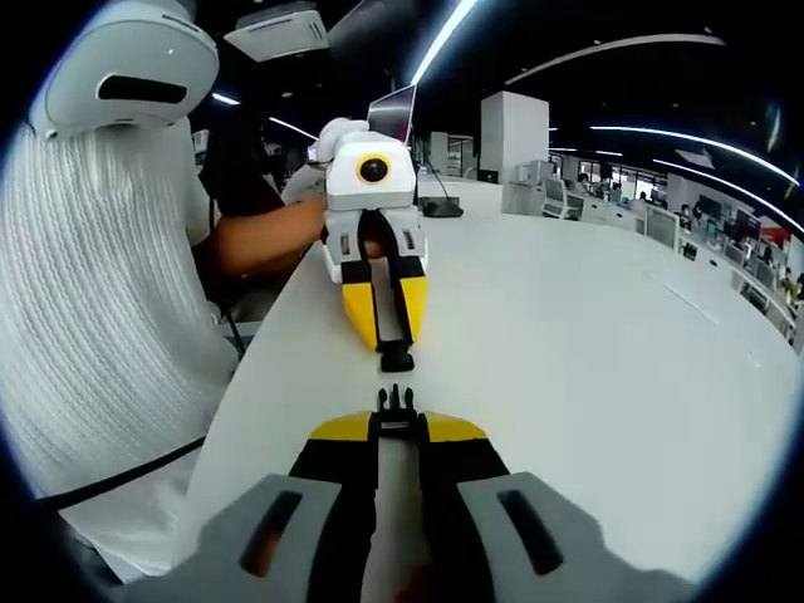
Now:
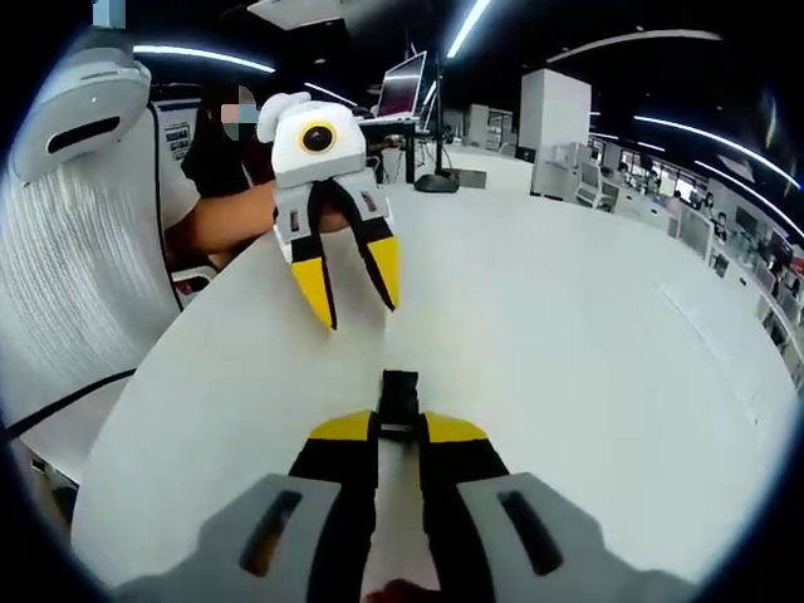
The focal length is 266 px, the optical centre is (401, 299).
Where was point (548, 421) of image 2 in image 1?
[624, 360]
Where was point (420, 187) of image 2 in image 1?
[427, 213]
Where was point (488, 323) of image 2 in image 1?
[555, 309]
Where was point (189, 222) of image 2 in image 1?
[214, 242]
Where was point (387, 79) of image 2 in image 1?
[372, 111]
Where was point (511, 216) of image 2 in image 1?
[518, 233]
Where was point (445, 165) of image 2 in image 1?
[421, 193]
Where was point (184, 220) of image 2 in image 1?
[208, 239]
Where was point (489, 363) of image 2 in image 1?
[572, 333]
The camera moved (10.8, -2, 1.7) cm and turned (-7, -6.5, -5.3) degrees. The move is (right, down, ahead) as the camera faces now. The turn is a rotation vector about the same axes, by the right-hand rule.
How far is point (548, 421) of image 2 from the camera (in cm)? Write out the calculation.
Same point in image 1: (624, 360)
Lens distortion: too large to triangulate
Estimated depth: about 12.1 cm
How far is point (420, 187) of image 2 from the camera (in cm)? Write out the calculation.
Same point in image 1: (427, 213)
Lens distortion: small
Corrected for the turn = (427, 213) rotated by (7, 6.5, 5.3) degrees = (470, 178)
Shift in x = 470 - 420 = 50 px
Pixels from centre = 470 - 401 = 69 px
Depth = (focal length * move right - pixels from centre * move ahead) / shift = (266 * 10.8 - 69 * 1.7) / 50 = (2872.8 - 117.3) / 50 = 2755.5 / 50 = 55.1 cm
